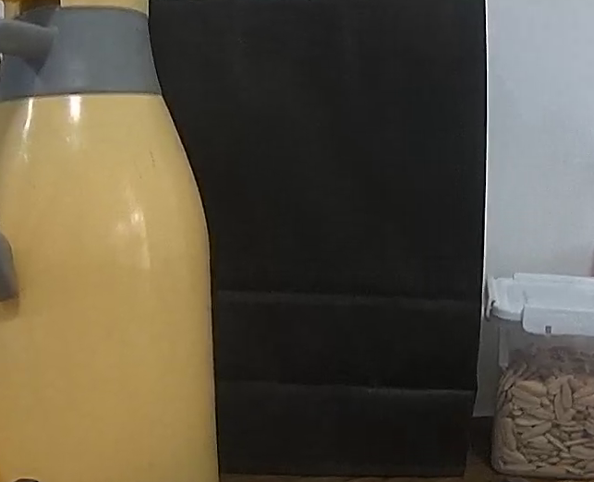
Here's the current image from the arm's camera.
The spot at pixel x=549, y=90 is at a depth of 53.7 cm.
The spot at pixel x=173, y=292 is at a depth of 34.2 cm.
The spot at pixel x=535, y=425 is at a depth of 44.0 cm.
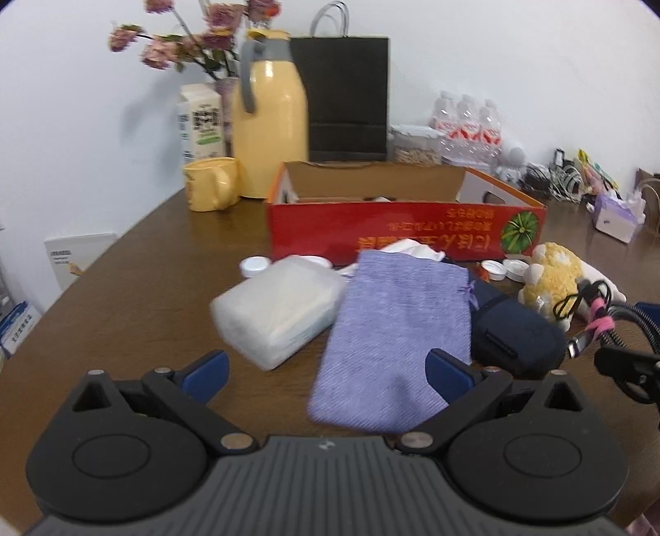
The spot at pixel x=128, y=125 is at a depth of 66.1 cm.
The spot at pixel x=146, y=265 is at a depth of 33.3 cm.
The spot at pixel x=104, y=480 is at a depth of 3.7 cm.
